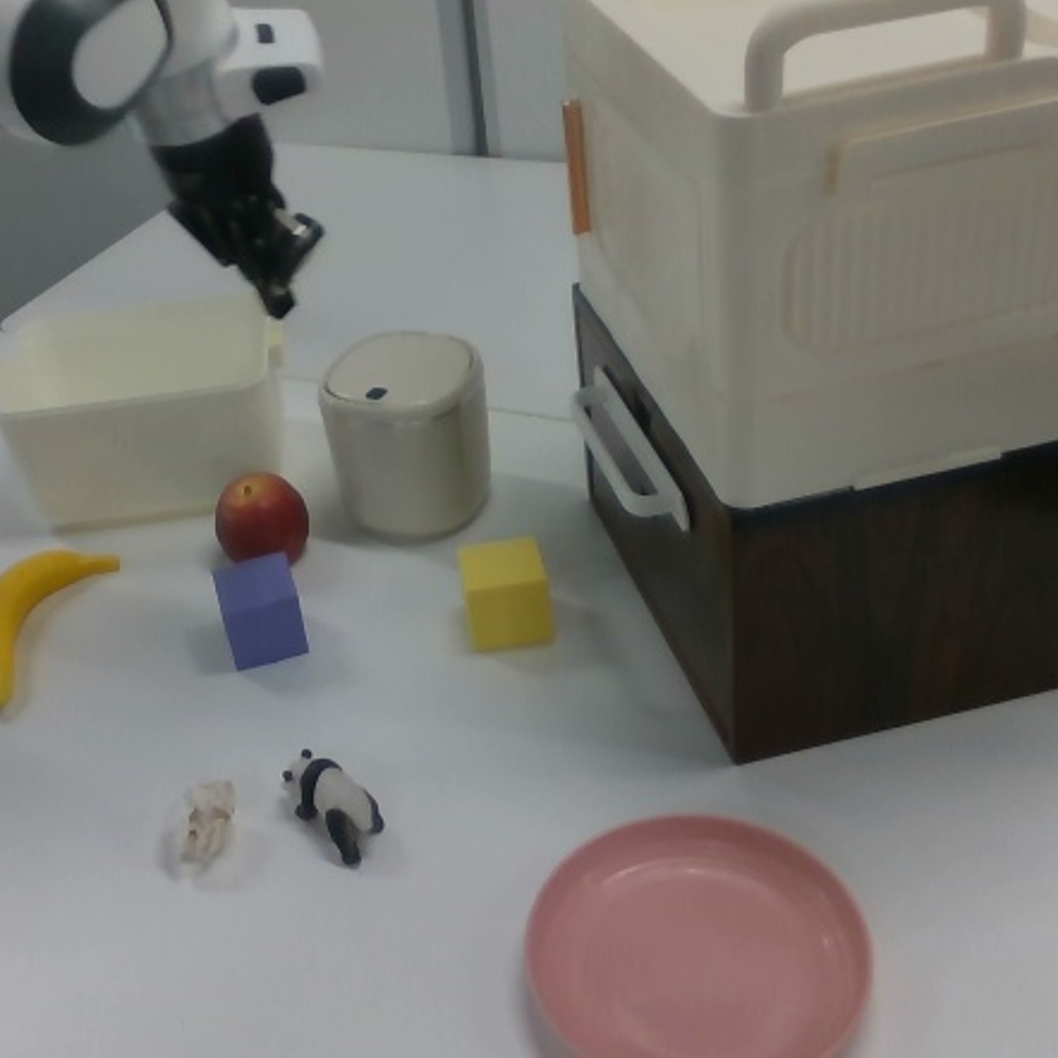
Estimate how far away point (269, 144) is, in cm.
94.0
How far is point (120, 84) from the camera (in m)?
0.788
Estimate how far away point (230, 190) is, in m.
0.925
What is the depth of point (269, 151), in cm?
93.9
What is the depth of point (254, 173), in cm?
92.9
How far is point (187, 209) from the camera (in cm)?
101.0
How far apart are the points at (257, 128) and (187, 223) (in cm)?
11.9
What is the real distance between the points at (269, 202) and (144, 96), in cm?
11.8
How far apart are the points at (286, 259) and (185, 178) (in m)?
0.089
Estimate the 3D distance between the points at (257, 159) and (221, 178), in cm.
2.7
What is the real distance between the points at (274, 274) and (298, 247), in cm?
5.0
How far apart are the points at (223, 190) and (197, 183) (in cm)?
1.7
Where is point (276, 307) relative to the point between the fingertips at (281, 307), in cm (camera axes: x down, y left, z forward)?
0.2, 0.2, -1.6
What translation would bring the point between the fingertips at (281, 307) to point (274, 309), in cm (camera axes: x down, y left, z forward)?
0.4, 0.4, -1.6
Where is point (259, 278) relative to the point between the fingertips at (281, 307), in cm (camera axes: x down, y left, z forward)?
-1.5, 1.1, -4.2
